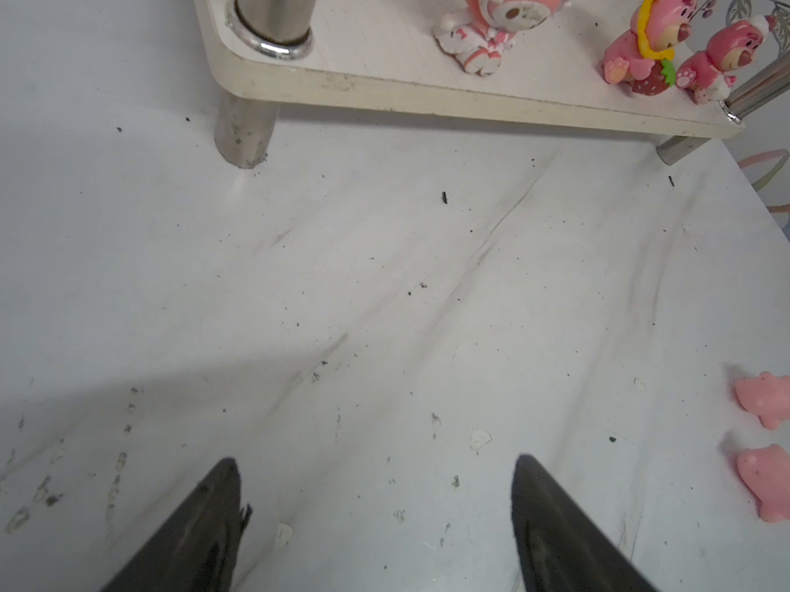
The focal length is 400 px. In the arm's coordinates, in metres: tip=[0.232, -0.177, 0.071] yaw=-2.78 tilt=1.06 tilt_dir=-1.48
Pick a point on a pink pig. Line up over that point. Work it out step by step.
Pink pig: at (786, 487)
Where the gripper would land: (297, 491)
Error right in the image ≈ 0.296 m
Error up in the image ≈ 0.003 m
Image right, in the arm's axes = (cos(yaw), sin(yaw)) = (cos(-2.78), sin(-2.78)) = (-0.935, -0.354)
Image up, in the arm's axes = (-sin(yaw), cos(yaw)) = (0.354, -0.935)
Move = error right × image right + error up × image up = 0.296 × (-0.935, -0.354) + 0.003 × (0.354, -0.935) = (-0.276, -0.108) m
Goal = tip + move = (0.232, -0.177) + (-0.276, -0.108) = (-0.044, -0.285) m
Distance to move = √((-0.276)² + (-0.108)²) = 0.296 m
Lined up before the move (within 0.02 m)? 0.296 ≥ 0.02, so no
